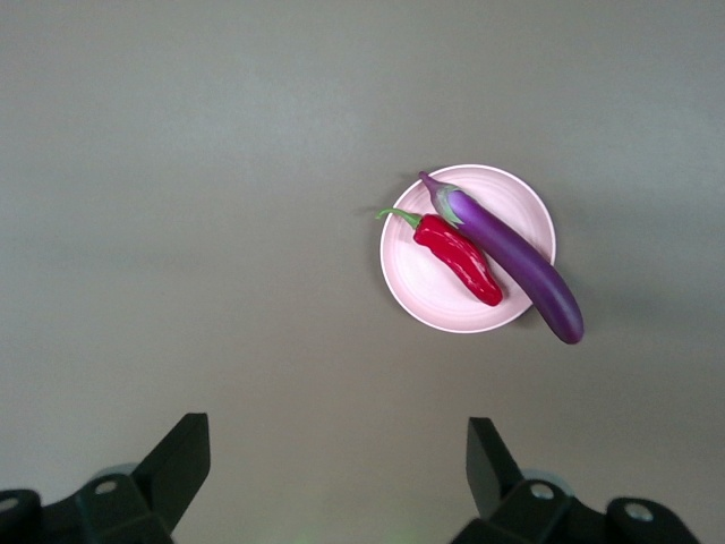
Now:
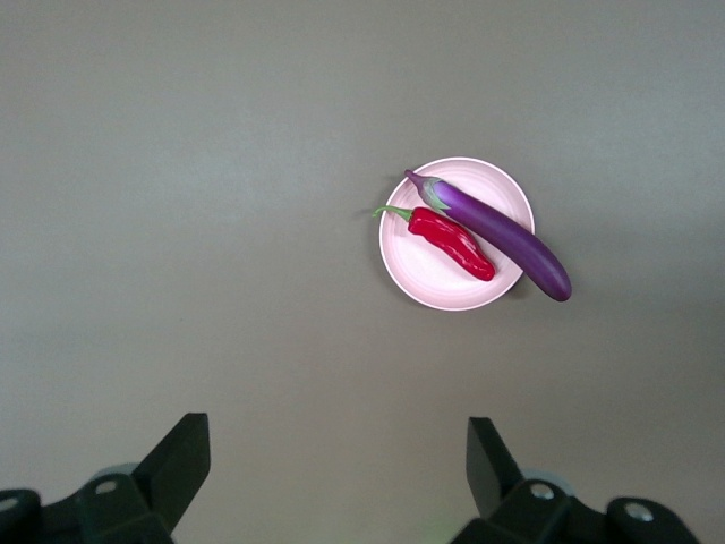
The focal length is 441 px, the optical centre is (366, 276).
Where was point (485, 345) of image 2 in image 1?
[479, 370]
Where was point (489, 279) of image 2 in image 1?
[495, 304]
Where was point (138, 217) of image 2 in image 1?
[125, 178]
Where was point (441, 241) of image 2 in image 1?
[448, 257]
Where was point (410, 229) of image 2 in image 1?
[416, 238]
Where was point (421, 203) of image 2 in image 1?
[433, 210]
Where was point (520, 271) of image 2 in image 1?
[530, 302]
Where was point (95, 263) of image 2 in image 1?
[77, 221]
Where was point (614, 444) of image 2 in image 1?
[599, 493]
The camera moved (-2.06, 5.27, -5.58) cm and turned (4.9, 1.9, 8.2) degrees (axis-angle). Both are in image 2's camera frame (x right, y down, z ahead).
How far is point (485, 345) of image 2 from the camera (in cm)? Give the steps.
Same point in image 1: (479, 370)
Lens distortion: small
Corrected for the turn = (479, 370) rotated by (-4.9, -1.9, -8.2) degrees = (481, 393)
Shift in y = 393 − 345 = 48 px
Pixels from centre = 393 − 276 = 117 px
Depth = (focal length × move down − pixels from centre × move ahead) / shift = (441 × 5.27 − 117 × (-5.58)) / 48 = (2324.07 − (-652.86)) / 48 = 2976.93 / 48 = 62.0 cm
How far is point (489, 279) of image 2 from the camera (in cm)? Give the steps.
Same point in image 1: (495, 304)
Lens distortion: small
Corrected for the turn = (495, 304) rotated by (-4.9, -1.9, -8.2) degrees = (486, 324)
Shift in y = 324 − 279 = 45 px
Pixels from centre = 324 − 276 = 48 px
Depth = (focal length × move down − pixels from centre × move ahead) / shift = (441 × 5.27 − 48 × (-5.58)) / 45 = (2324.07 − (-267.84)) / 45 = 2591.91 / 45 = 57.6 cm
